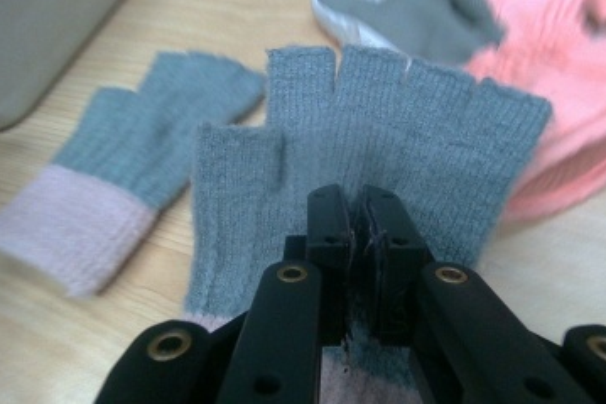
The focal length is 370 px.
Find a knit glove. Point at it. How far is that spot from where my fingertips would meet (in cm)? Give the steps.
Where the fingertips would meet: at (342, 222), depth ≈ 11.2 cm
Knit glove: at (76, 222), depth ≈ 18.1 cm
Ahead = object depth − fingertip depth = 18.1 − 11.2 = 6.9 cm
Right of the fingertips ≈ -12.6 cm
Down from the fingertips ≈ 0.4 cm
Distance = √(ahead² + right² + down²) = √(6.9² + (-12.6)² + 0.4²) = 14.4 cm
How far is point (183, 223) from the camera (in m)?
0.191
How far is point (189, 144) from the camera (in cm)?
20.1
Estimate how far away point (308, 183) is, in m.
0.098
